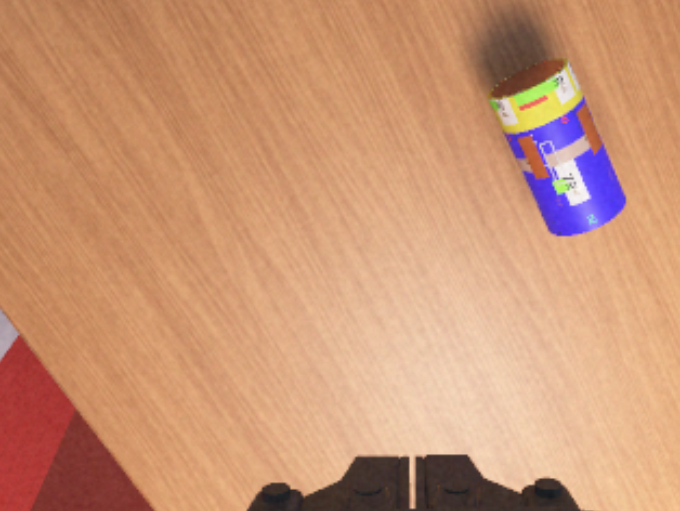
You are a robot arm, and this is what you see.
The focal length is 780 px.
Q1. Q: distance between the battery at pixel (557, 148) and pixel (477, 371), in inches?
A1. 4.4

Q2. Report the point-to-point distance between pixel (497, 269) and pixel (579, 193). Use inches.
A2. 2.2

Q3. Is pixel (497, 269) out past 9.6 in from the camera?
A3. Yes.

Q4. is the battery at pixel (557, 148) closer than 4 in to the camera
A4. No.

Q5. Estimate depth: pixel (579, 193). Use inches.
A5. 11.1

